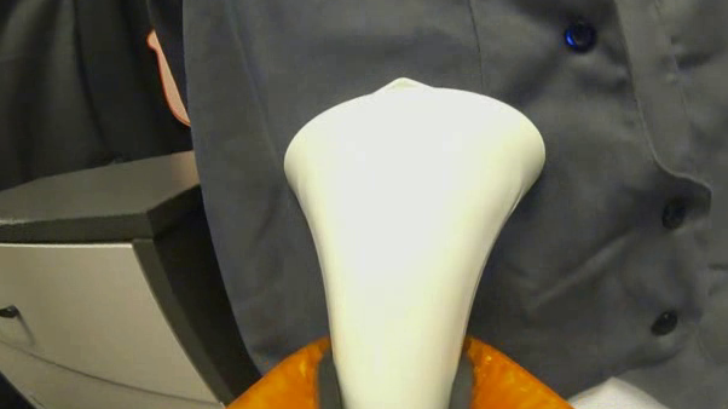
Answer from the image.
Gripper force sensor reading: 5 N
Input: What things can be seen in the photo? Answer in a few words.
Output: Grey buttoned garment, white flared object, orange gripper fingers, cabinet, dark fabric
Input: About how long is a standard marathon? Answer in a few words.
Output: About 42 kilometres
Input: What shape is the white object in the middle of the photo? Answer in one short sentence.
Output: It is narrow at the bottom and flares out to a wide, rounded top.
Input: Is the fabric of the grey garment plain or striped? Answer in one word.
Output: Plain
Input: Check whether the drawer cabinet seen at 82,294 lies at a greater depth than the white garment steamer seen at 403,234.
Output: Yes.
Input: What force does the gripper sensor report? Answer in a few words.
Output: 5 newtons
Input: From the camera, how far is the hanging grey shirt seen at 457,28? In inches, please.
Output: 6.4 in.
